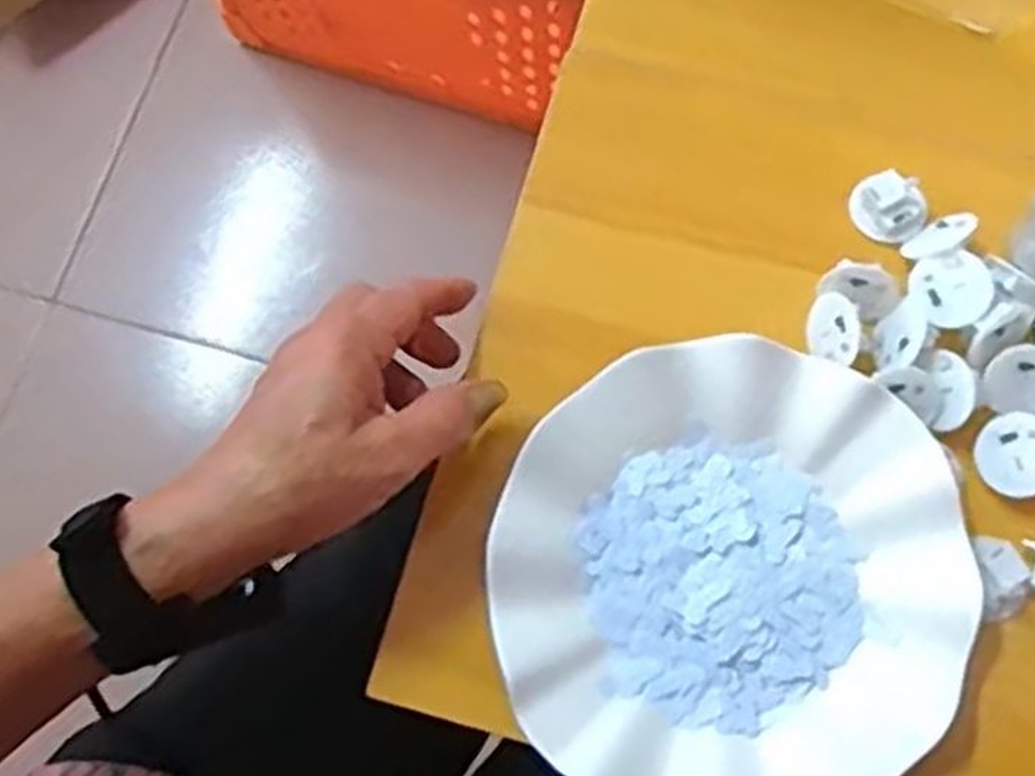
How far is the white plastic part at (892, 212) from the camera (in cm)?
47.5
